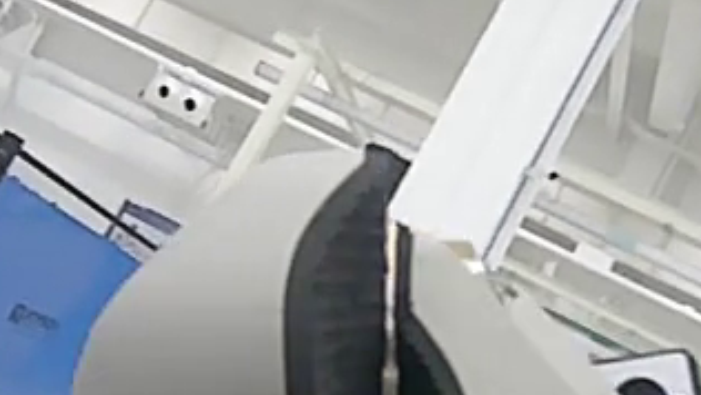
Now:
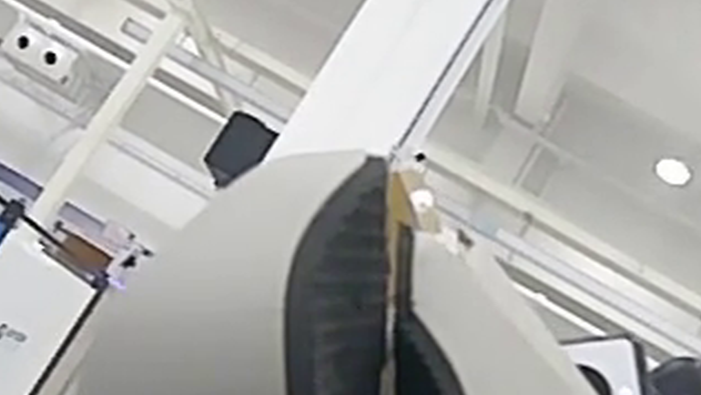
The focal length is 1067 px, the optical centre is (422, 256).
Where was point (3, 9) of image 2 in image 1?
[144, 62]
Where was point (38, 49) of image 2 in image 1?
[178, 97]
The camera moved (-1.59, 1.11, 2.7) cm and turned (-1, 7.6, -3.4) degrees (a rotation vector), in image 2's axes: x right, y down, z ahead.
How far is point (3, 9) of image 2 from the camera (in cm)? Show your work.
In image 1: (144, 62)
Lens distortion: small
Corrected for the turn = (144, 62) rotated by (1, -7.6, 3.4) degrees = (-1, 12)
Parallax in x = -1 - 3 = -4 px, too small to triangulate
Depth ≈ 628.0 cm
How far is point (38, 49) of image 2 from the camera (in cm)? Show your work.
In image 1: (178, 97)
Lens distortion: small
Corrected for the turn = (178, 97) rotated by (1, -7.6, 3.4) degrees = (34, 52)
Parallax in x = 34 - 38 = -4 px, too small to triangulate
Depth ≈ 624.7 cm
